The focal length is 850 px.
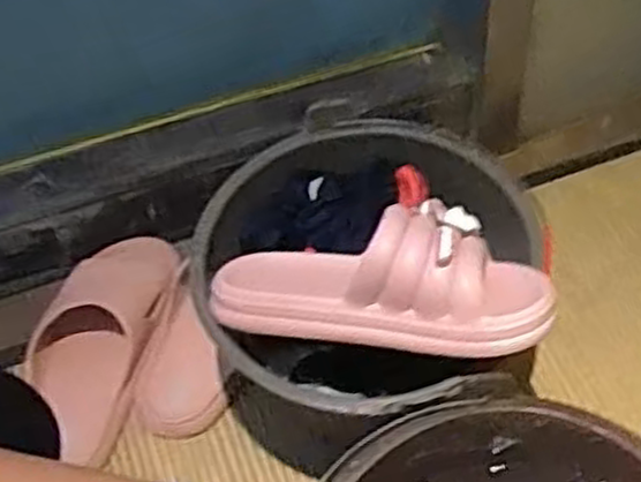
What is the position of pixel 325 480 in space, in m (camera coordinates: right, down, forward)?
(0.004, 0.160, 0.573)

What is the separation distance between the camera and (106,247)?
35.67 inches

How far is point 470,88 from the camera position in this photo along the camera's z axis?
3.014 ft

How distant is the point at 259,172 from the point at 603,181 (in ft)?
1.322

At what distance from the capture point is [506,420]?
592 millimetres

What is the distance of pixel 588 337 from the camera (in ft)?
2.647

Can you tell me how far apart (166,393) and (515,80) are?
1.602 feet

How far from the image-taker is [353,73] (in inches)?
36.47

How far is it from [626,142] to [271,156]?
0.481 m

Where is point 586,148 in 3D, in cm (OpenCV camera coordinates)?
(32.3, -11.4, 100.5)

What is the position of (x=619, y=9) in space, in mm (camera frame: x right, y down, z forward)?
(324, -252, 896)

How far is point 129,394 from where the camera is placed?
83.0 centimetres

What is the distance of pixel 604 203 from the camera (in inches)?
35.44

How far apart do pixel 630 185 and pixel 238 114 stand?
429 mm

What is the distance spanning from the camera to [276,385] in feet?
2.083

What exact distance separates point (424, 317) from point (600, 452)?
172 millimetres

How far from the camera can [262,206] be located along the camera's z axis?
0.737 metres

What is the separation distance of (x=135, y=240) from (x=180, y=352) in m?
0.150
